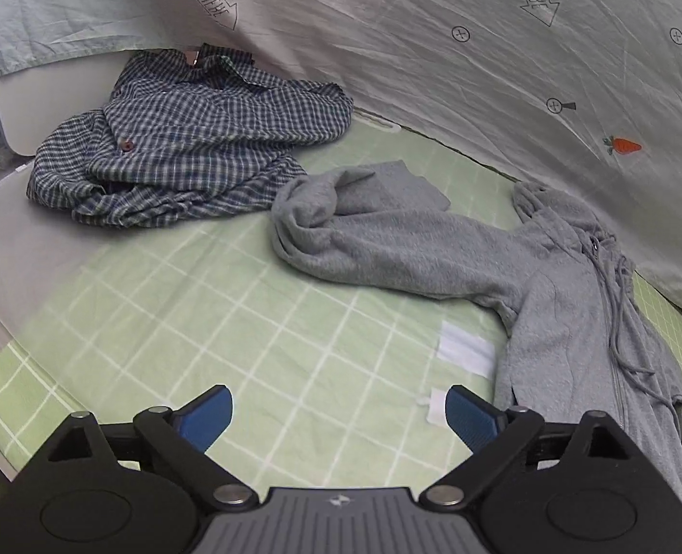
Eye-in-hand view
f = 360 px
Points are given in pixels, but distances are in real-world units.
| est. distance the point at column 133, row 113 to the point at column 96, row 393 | 11.5 inches |
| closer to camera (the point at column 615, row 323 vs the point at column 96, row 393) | the point at column 96, row 393 |
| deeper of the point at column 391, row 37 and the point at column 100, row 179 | the point at column 391, row 37 |
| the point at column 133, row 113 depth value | 12.4 inches |
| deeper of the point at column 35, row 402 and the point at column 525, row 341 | the point at column 525, row 341 |
